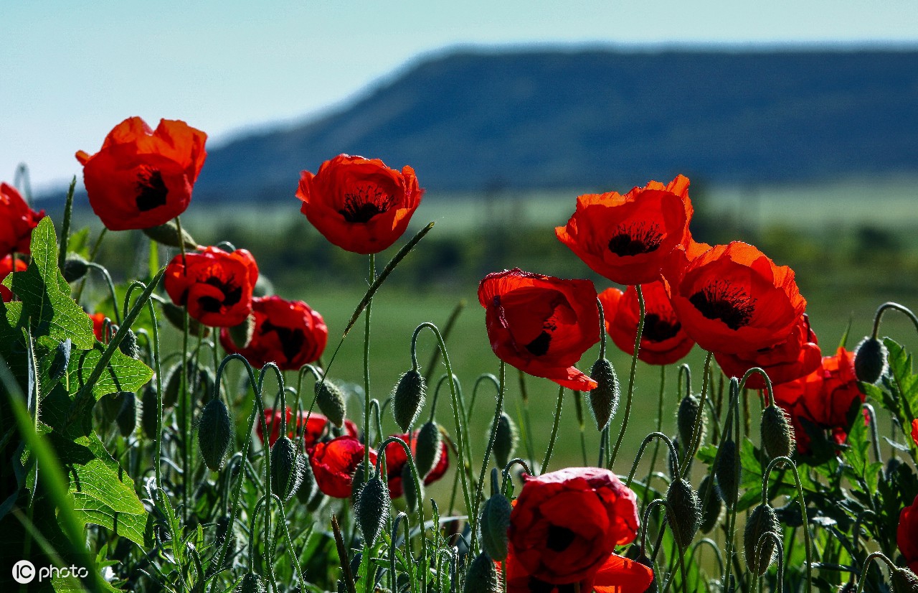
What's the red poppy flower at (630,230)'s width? Somewhere near 5.8 cm.
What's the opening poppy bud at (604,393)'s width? Somewhere near 1.4 cm.
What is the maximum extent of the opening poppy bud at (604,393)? My estimate is 3.2 cm.
